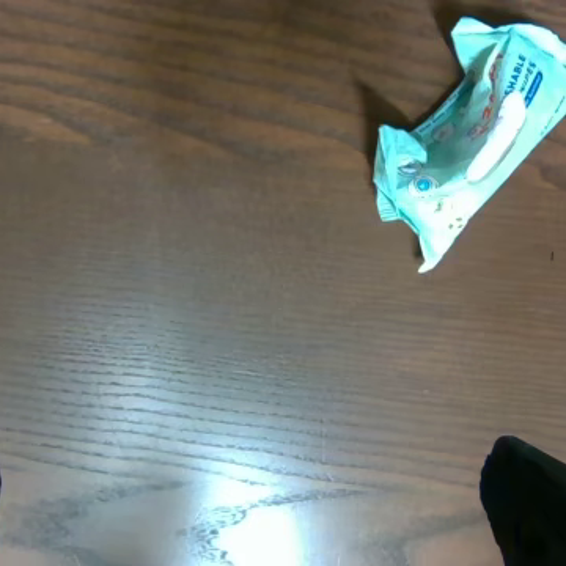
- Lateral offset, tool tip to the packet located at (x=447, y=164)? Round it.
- 10 cm to the right
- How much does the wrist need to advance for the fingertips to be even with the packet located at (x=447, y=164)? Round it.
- about 17 cm
